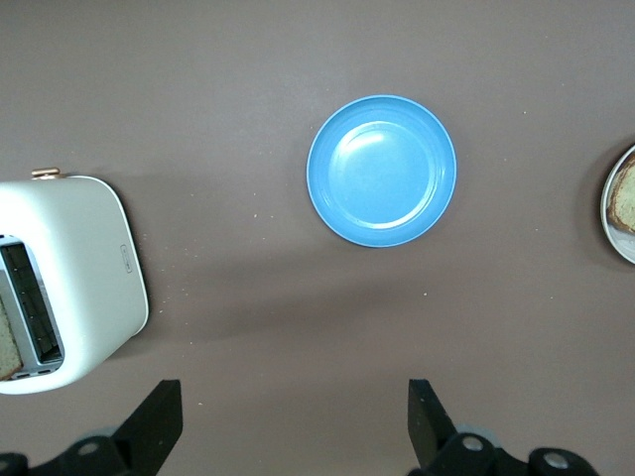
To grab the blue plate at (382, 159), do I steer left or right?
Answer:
right
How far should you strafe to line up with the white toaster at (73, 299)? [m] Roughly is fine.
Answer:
left: 0.24 m
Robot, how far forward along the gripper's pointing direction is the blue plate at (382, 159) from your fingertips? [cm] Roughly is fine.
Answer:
37 cm
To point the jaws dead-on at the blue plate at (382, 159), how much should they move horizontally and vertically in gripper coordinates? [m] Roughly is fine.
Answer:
right: 0.09 m, up: 0.14 m
